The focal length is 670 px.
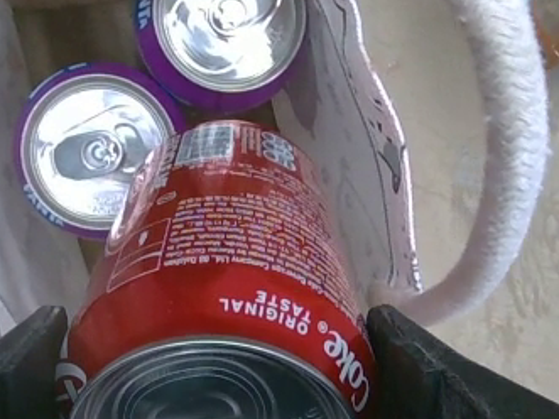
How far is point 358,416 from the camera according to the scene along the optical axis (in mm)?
123

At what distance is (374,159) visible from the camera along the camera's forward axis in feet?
0.77

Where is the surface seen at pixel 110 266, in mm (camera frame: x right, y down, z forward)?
(-35, 12, 134)

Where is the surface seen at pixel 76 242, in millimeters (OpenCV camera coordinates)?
(-104, 17, 333)

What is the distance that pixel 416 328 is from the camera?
0.13m

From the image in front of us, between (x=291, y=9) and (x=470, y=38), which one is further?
(x=291, y=9)

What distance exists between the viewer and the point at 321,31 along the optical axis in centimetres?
23.3

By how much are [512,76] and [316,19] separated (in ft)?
0.48

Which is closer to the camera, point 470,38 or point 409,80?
point 470,38

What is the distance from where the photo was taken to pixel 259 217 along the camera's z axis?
14.0cm

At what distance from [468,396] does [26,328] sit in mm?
81

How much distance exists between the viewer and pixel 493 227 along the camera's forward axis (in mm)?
130

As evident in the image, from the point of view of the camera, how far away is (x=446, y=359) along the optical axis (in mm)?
109

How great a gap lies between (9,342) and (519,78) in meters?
0.10

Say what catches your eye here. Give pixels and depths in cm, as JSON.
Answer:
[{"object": "Coke can", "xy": [222, 323], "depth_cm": 11.2}]

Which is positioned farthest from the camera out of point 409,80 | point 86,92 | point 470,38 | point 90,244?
point 409,80

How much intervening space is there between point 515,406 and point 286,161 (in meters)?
0.10

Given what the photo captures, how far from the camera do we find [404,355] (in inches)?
4.53
